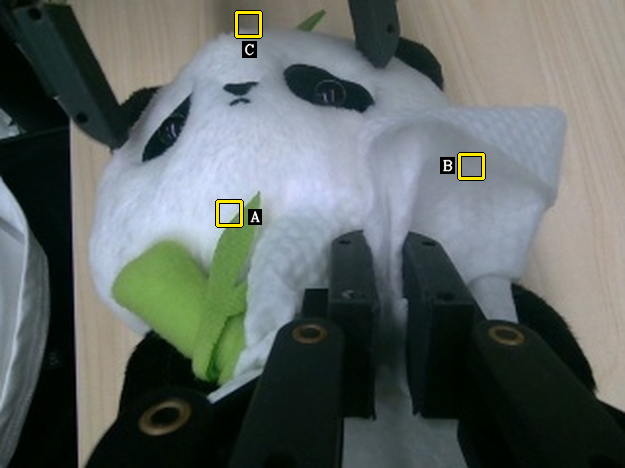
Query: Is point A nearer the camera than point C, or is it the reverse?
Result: point A
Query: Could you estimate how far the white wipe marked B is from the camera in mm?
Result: 108 mm
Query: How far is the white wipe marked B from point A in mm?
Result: 65 mm
